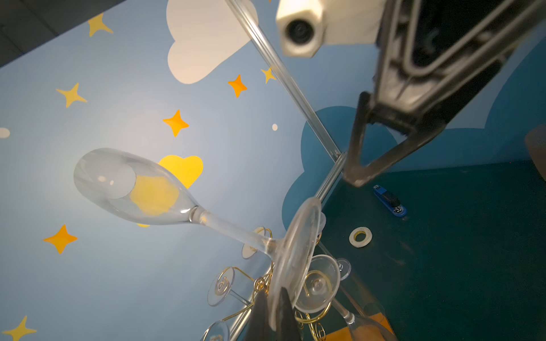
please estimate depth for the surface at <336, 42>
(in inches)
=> Roughly 5.8 in from the viewpoint.
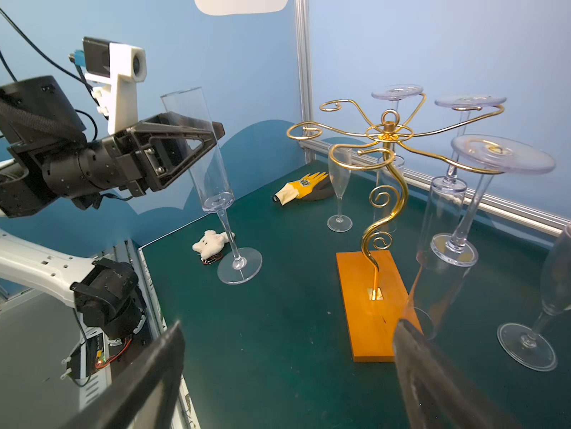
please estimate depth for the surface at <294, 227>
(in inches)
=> Roughly 27.1 in from the viewpoint.
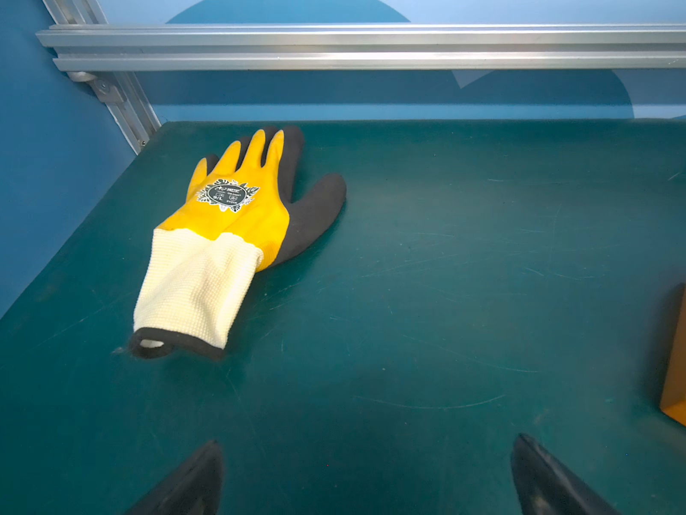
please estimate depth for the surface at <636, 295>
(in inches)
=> Roughly 7.5 in from the viewpoint.
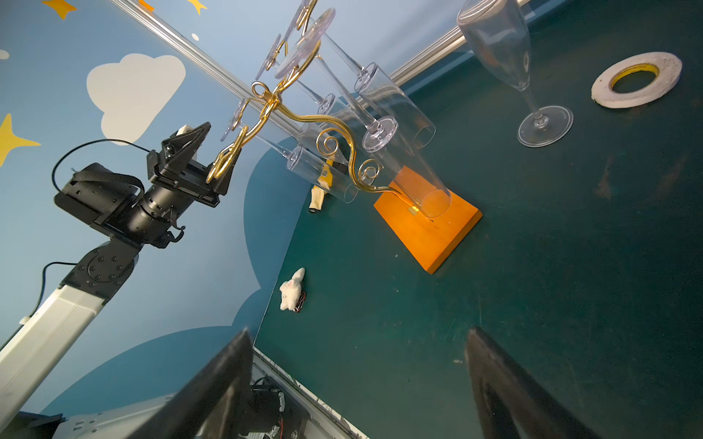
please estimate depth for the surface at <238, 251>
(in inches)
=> Roughly 32.1 in from the viewpoint.
